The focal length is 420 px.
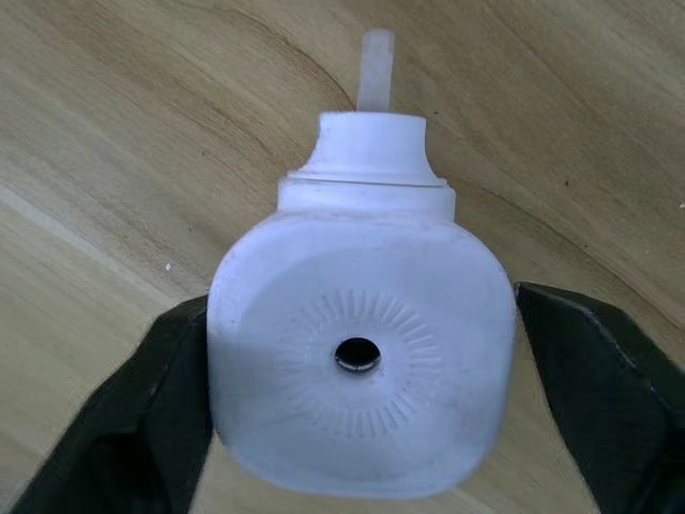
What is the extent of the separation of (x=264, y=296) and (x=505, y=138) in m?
0.074

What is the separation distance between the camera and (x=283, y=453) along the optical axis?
0.079m

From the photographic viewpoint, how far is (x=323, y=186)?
0.253ft

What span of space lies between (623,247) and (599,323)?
0.178 ft

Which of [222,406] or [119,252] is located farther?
[119,252]

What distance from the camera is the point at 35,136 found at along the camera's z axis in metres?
0.110

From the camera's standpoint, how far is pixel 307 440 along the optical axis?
7.9 cm

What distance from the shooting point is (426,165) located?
0.082 meters

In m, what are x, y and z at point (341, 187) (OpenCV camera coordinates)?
(0.000, -0.013, 0.076)

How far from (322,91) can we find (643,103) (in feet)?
0.264

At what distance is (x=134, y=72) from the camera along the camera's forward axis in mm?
105

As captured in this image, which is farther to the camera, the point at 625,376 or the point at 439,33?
the point at 439,33

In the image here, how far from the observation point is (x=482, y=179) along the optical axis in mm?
108

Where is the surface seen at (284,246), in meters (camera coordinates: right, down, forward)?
(-0.010, -0.002, 0.073)

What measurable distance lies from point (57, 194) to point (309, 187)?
3.25 inches

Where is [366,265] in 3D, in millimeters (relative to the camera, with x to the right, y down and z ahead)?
(4, 1, 73)

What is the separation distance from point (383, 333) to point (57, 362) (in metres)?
0.113

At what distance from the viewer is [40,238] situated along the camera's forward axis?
0.118 meters

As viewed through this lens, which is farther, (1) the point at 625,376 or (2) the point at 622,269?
(2) the point at 622,269

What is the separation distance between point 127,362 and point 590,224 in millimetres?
113

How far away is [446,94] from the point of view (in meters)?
0.103
